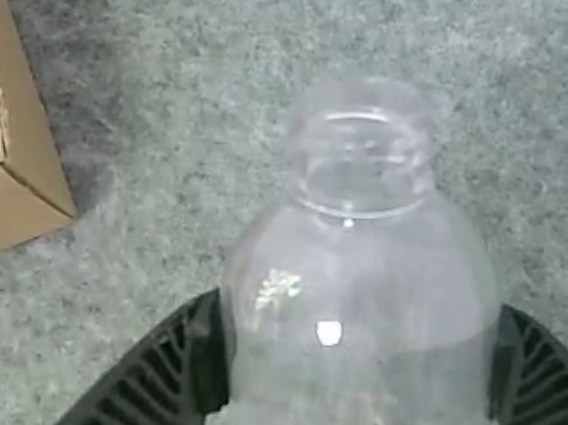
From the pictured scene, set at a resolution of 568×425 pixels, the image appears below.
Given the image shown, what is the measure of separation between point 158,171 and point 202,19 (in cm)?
5.7

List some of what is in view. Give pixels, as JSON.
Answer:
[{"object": "open-necked clear bottle", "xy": [351, 305]}]

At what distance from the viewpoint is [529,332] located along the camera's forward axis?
0.122 m

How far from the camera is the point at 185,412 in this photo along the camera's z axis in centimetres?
10.8

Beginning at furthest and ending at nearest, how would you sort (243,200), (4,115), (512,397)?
(243,200), (4,115), (512,397)

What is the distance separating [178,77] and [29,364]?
102 millimetres

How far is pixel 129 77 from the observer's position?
0.263m

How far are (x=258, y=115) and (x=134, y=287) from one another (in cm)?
6.7

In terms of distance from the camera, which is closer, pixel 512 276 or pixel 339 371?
pixel 339 371

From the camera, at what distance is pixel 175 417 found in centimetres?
10.6

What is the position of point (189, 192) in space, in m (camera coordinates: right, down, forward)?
(-0.030, -0.007, 0.248)

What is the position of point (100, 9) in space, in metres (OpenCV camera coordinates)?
(-0.063, -0.071, 0.273)

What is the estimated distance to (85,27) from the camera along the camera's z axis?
27.1cm

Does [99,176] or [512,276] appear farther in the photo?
[99,176]

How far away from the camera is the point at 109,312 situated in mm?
240

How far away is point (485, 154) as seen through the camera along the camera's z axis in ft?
0.789

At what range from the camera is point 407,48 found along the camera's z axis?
255 mm

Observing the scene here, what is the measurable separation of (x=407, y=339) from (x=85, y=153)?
15.7cm
